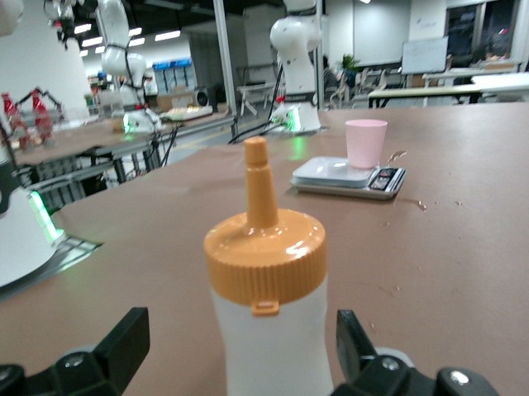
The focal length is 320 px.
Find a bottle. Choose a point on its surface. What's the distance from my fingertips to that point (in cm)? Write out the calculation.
Where the fingertips would meet: at (245, 315), depth ≈ 16.4 cm
Bottle: at (269, 331), depth ≈ 13.5 cm
Forward = object depth - fingertip depth = 13.5 - 16.4 = -2.9 cm
Right of the fingertips ≈ 1.2 cm
Down from the fingertips ≈ -0.4 cm
Straight-line distance = sqrt(forward^2 + right^2 + down^2) = sqrt((-2.9)^2 + 1.2^2 + (-0.4)^2) = 3.2 cm
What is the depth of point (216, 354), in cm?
27.5
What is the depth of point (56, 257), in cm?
47.4
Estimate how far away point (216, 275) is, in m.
0.134
